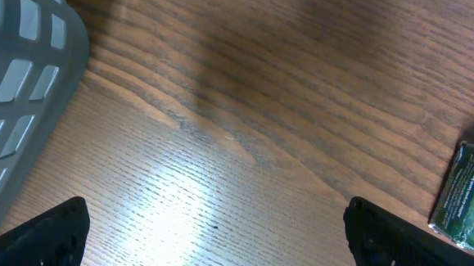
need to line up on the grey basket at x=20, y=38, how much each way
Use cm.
8.8 to the left, then 5.3 up
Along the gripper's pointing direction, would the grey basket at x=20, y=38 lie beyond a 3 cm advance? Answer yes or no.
yes
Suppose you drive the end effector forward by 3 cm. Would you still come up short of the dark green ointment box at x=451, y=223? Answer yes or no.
yes
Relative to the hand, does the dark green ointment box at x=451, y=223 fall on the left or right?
right
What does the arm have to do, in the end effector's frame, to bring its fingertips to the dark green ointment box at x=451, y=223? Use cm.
15.5 to the right, then 6.5 down, then 5.4 forward
